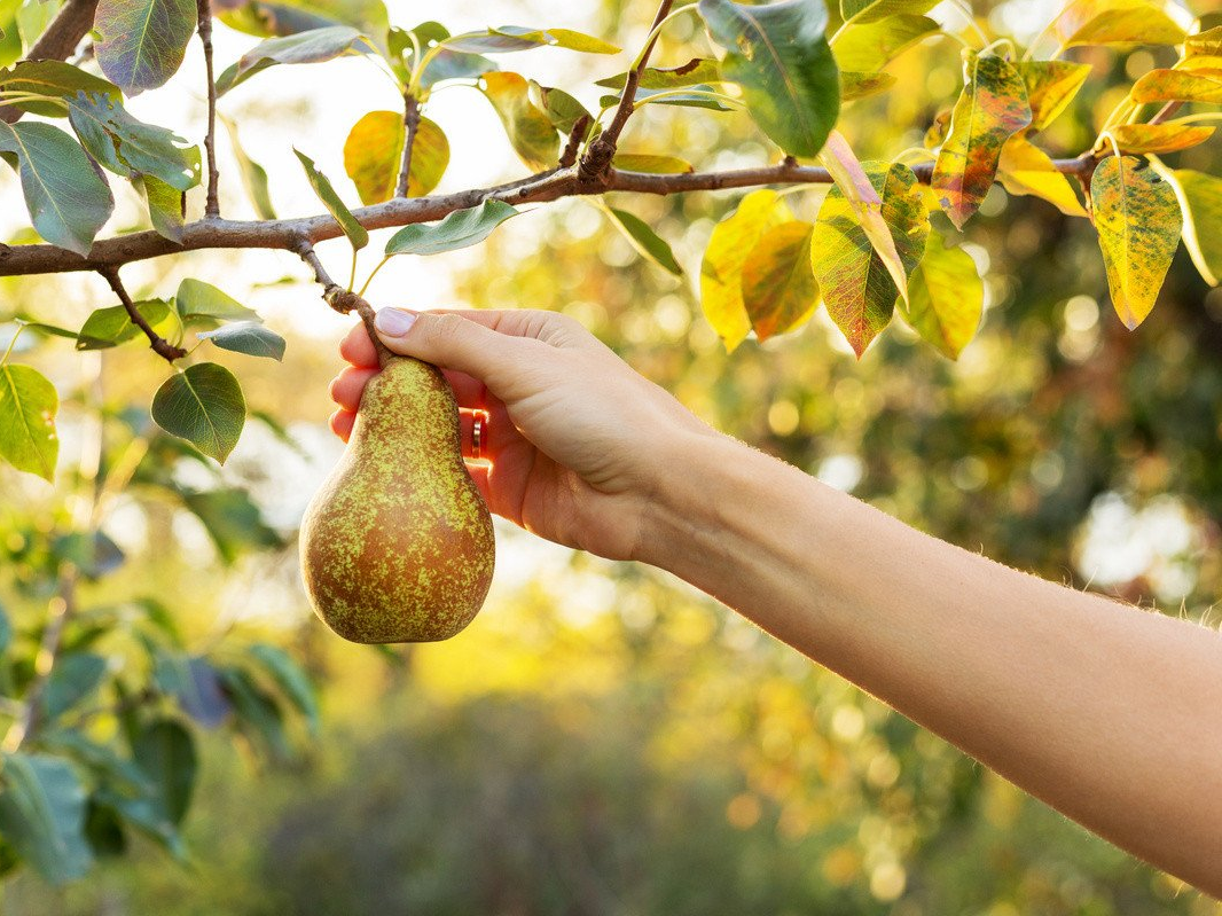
How far should the jaws open to grab the leaf at 858,255?
[A] 4 cm [B] 2 cm
[A] 4 cm
Which is the bigger of the two objects in reality, the pear at 399,517 or the leaf at 858,255?
[A] the pear [B] the leaf
[A] the pear
need distance the pear at 399,517 to the leaf at 858,255
[A] 19 cm [B] 34 cm
[A] 19 cm
Give me the depth of the leaf at 858,255.
[A] 62 cm [B] 93 cm [C] 41 cm
[A] 62 cm
The pear at 399,517 width?
[A] 15 cm [B] 10 cm [C] 7 cm [D] 23 cm
[C] 7 cm
